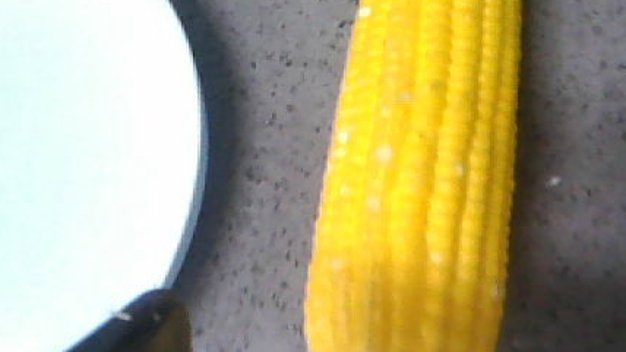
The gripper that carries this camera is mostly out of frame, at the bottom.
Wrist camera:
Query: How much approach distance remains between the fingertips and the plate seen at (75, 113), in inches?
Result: 5.7 in.
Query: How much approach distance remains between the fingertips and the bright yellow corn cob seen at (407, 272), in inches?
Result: 2.0 in.
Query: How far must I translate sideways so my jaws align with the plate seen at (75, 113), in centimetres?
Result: Left: 12.2 cm.
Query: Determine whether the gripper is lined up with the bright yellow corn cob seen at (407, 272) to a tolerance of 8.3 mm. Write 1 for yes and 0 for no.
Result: 0
